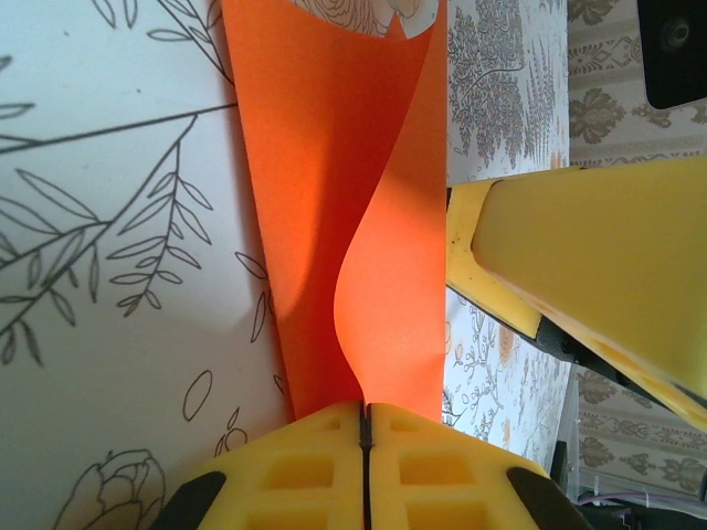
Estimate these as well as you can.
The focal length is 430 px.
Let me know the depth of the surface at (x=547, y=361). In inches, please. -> Maybe 16.3 in.
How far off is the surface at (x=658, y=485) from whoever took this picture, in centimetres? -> Somewhere near 70.5 cm.
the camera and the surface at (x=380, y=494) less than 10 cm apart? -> yes
